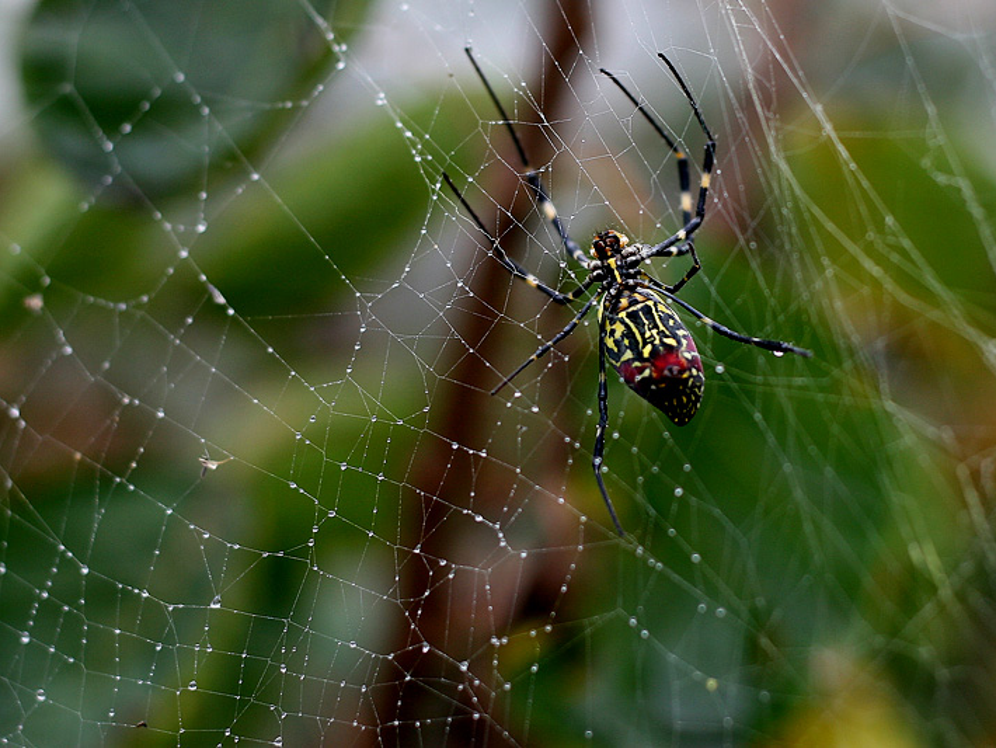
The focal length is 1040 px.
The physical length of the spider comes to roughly 7.6 cm.
